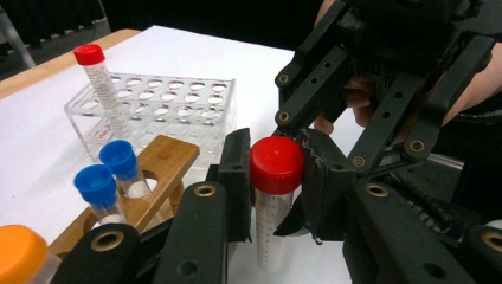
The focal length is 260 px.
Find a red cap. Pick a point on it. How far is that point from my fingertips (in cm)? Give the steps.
Where the fingertips would meet: at (272, 159), depth: about 11.4 cm
Red cap: at (276, 159), depth: about 10.4 cm
Forward = object depth - fingertip depth = 10.4 - 11.4 = -1.0 cm
Right of the fingertips: about 0.1 cm
Down from the fingertips: about -0.1 cm
Total distance = sqrt(forward^2 + right^2 + down^2) = sqrt((-1.0)^2 + 0.1^2 + (-0.1)^2) = 1.0 cm
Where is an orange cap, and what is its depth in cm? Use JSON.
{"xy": [23, 245], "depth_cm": 9.1}
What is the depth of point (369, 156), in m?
0.103
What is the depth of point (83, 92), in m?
0.259
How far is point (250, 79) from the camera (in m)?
0.431
